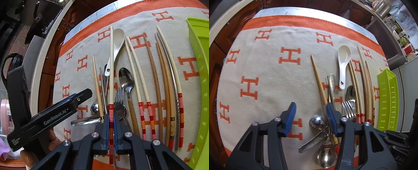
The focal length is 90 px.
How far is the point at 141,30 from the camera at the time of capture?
17.3 centimetres

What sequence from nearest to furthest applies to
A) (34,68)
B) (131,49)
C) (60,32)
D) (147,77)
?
(147,77) < (131,49) < (34,68) < (60,32)

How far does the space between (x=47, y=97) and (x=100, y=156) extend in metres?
0.41

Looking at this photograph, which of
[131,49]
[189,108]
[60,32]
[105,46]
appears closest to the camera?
[189,108]

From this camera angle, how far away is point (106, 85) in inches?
7.63

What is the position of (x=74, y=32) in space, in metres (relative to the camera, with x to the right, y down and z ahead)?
(-0.158, -0.267, 0.397)

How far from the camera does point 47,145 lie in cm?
10.7

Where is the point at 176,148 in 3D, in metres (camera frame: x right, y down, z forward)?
(0.114, 0.100, 0.084)

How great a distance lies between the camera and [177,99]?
0.350 feet

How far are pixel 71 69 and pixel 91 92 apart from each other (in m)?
0.17

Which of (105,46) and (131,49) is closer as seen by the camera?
(131,49)

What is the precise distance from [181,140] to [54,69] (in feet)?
1.97

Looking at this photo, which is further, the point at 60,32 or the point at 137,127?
the point at 60,32

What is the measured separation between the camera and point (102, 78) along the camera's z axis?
0.686ft

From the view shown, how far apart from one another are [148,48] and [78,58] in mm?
222

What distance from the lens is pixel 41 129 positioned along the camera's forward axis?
85 mm

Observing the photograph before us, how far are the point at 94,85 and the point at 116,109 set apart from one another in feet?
0.29

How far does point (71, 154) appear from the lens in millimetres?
58

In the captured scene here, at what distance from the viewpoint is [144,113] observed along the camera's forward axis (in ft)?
0.45

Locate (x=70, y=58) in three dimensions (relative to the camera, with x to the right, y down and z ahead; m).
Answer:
(-0.129, -0.101, 0.327)

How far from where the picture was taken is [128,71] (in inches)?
6.48

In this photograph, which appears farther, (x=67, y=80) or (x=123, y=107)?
(x=67, y=80)

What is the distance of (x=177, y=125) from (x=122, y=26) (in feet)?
0.84
